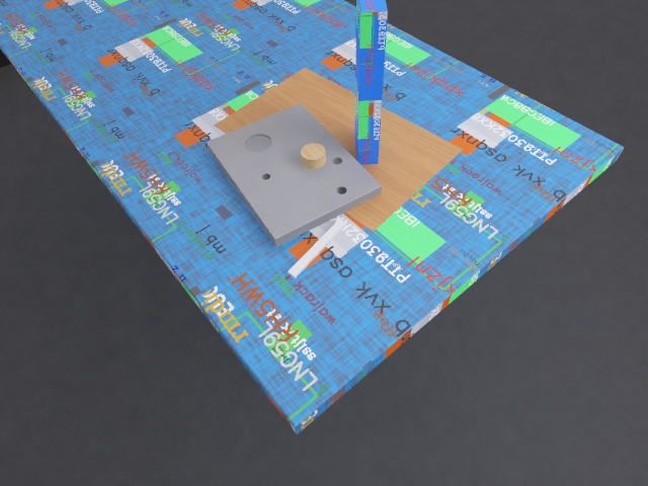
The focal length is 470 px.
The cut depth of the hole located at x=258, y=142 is 0.3 cm.
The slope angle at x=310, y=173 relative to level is 2°.
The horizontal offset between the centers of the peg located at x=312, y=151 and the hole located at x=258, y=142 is 9.2 cm.
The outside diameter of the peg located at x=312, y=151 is 3.4 cm.
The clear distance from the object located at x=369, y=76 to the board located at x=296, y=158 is 0.5 cm.
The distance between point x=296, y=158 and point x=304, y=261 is 17.0 cm.
